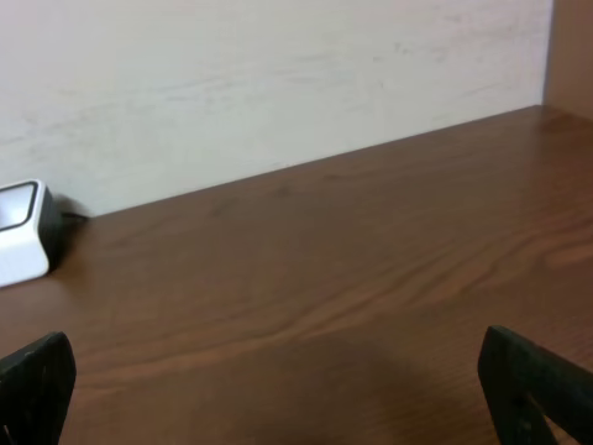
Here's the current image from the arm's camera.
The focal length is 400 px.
Operator: Please report the distance between the lens and the spot at pixel (572, 381). Give it in centimeters.
Robot: 7.2 cm
Operator: Please report the distance between the lens and the spot at pixel (456, 97). Give it in centimeters.
Robot: 60.9 cm
Operator: Please report the distance between the lens and the spot at pixel (358, 118). Give it in centimeters.
Robot: 59.2 cm
Operator: Please report the distance between the lens and the spot at pixel (85, 230). Give it in centimeters.
Robot: 54.8 cm
Operator: Please report the distance between the lens and the spot at pixel (540, 203). Give it in centimeters.
Robot: 42.5 cm
Operator: Please report the distance between the lens and the spot at pixel (260, 225). Give it in centimeters.
Robot: 47.8 cm
Operator: Measure how far the spot at pixel (358, 118) and the spot at pixel (456, 97) are from each other. Give it in centimeters.
Robot: 15.1 cm
Operator: Based on this photo, what's the distance between the spot at pixel (85, 230) and the spot at pixel (540, 203)? Give it in centimeters.
Robot: 56.2 cm
